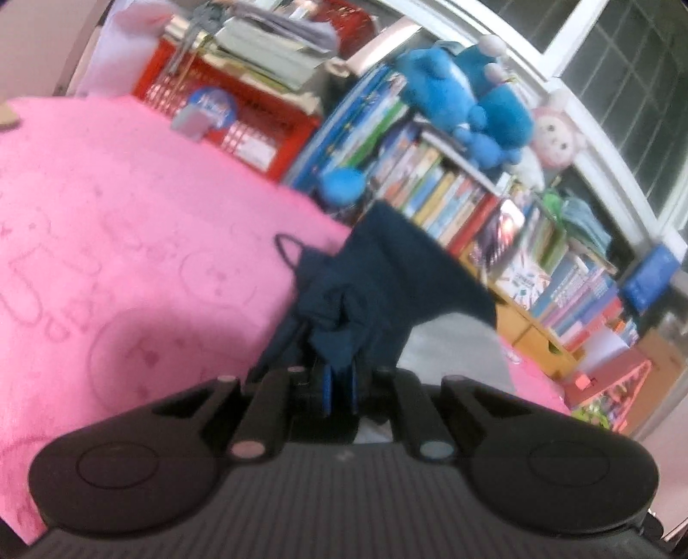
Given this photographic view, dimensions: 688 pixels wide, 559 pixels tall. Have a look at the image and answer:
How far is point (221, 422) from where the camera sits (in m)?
0.072

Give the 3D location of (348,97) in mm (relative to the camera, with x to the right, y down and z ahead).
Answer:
(8, -312, 495)

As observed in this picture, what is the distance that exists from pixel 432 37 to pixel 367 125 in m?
0.346

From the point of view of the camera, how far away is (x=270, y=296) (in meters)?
0.261

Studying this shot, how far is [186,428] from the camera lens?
63mm

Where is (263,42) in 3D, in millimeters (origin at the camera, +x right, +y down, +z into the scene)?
(-131, -383, 409)

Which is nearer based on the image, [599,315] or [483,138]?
[483,138]

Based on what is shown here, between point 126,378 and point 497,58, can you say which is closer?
point 126,378

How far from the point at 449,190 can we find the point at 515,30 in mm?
497

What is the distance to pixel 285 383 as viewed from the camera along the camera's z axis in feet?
0.297

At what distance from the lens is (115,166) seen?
9.98 inches

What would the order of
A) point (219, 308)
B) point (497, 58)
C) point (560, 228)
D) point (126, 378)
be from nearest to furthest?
point (126, 378)
point (219, 308)
point (497, 58)
point (560, 228)

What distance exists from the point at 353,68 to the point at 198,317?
48.4cm

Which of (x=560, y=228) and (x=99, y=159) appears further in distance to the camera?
(x=560, y=228)

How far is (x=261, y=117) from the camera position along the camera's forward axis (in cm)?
49.5

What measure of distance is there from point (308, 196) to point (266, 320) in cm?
38.3

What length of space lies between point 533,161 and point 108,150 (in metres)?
0.796

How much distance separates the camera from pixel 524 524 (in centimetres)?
3.5

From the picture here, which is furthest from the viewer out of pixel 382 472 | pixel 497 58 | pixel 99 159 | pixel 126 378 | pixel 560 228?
pixel 560 228

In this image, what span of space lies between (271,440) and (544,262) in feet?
2.596

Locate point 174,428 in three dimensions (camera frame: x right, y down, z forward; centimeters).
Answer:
(-4.0, 3.6, 6.3)

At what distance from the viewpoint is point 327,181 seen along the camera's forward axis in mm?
520

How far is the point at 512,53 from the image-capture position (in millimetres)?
562
